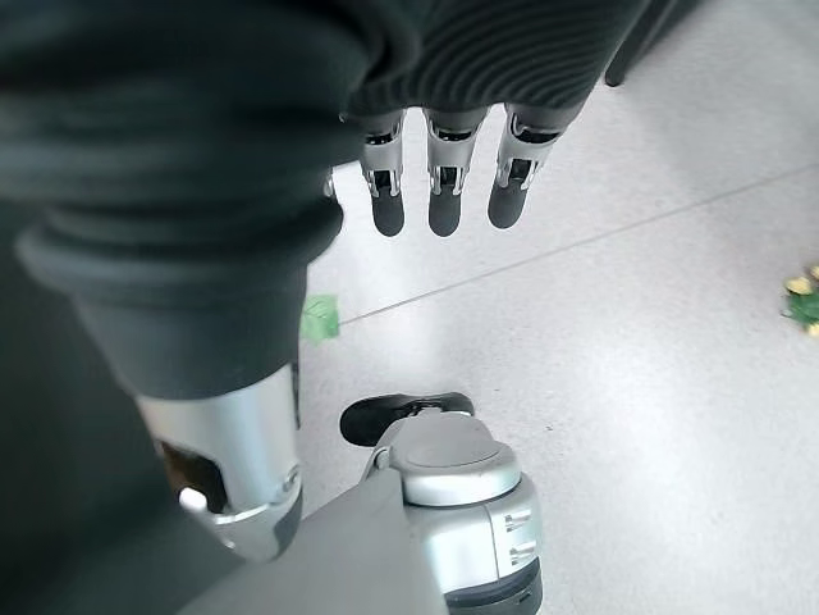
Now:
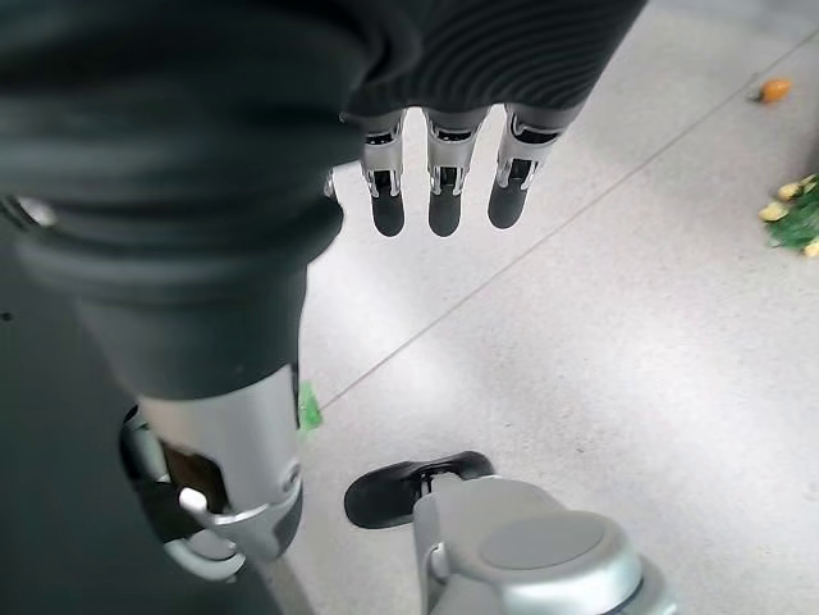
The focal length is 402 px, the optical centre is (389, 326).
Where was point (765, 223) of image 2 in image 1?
[789, 293]
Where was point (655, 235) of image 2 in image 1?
[691, 269]
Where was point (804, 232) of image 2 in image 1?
[815, 312]
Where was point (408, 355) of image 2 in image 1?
[433, 303]
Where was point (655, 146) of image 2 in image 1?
[728, 185]
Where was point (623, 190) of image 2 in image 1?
[682, 217]
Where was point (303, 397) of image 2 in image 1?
[327, 309]
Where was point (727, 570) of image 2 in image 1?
[626, 553]
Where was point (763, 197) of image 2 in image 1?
[797, 269]
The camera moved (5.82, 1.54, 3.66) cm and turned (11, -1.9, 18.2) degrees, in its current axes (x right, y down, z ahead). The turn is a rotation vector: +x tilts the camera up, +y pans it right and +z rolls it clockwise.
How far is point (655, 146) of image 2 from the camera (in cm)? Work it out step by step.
Same point in image 1: (728, 185)
Lens distortion: small
With the camera's turn undone = (728, 185) rotated by (-11, 1.9, -18.2) degrees = (679, 169)
Shift in x = 679 - 655 = 24 px
Pixels from centre = 679 - 389 = 290 px
Depth = (focal length * move right - pixels from centre * move ahead) / shift = (402 * 5.82 - 290 * 3.66) / 24 = (2339.64 - 1061.4) / 24 = 1278.24 / 24 = 53.3 cm
